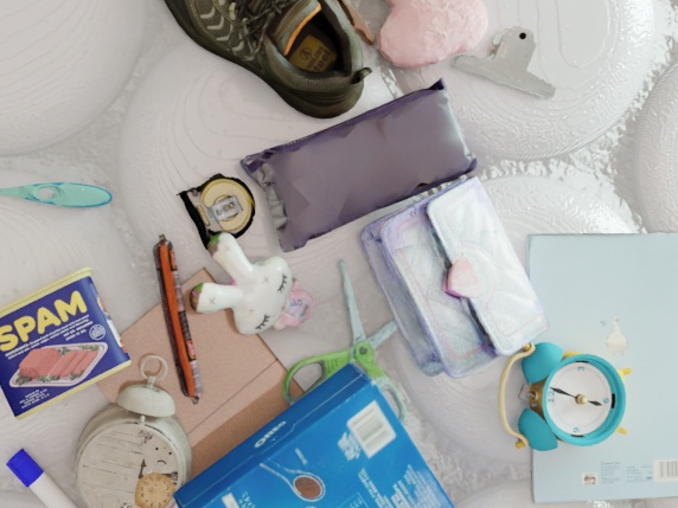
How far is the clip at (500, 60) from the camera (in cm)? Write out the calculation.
Opposite edges: (452, 59), (555, 93)
Real span ≈ 10.2 cm
Apparent span = √((555 − 452)² + (93 − 59)²) = 108 px
Focal length ≈ 1090 px
Depth = focal length × real span ÷ apparent span = 1090 × 10.2 ÷ 108 = 102.9 cm
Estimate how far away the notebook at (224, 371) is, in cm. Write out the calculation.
Opposite edges: (132, 322), (256, 431)
Real span ≈ 14.9 cm
Apparent span = √((256 − 132)² + (431 − 322)²) = 165 px
Depth = focal length × real span ÷ apparent span = 1090 × 14.9 ÷ 165 = 98.4 cm
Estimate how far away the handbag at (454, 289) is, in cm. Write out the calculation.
Opposite edges: (414, 200), (490, 362)
Real span ≈ 16.2 cm
Apparent span = √((490 − 414)² + (362 − 200)²) = 179 px
Depth = focal length × real span ÷ apparent span = 1090 × 16.2 ÷ 179 = 98.6 cm
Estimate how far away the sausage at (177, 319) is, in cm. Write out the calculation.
Opposite edges: (159, 236), (195, 403)
Real span ≈ 15.3 cm
Apparent span = √((195 − 159)² + (403 − 236)²) = 171 px
Depth = focal length × real span ÷ apparent span = 1090 × 15.3 ÷ 171 = 97.5 cm
